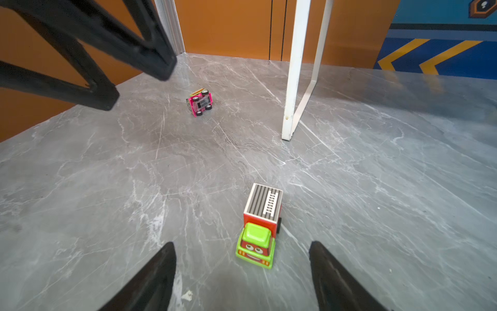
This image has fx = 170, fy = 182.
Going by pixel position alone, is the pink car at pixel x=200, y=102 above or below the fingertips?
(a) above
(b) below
(a)
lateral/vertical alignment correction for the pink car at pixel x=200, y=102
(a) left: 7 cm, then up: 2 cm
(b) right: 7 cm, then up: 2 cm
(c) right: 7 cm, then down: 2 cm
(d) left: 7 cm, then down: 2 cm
(a)
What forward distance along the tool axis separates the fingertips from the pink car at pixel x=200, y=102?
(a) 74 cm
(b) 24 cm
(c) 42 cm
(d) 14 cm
(b)
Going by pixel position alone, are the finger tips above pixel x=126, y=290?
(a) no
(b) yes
(b)
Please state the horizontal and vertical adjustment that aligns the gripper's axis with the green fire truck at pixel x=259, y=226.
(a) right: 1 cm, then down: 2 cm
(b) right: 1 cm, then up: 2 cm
(a)
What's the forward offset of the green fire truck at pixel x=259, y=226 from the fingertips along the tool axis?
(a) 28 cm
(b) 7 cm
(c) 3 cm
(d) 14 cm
(c)
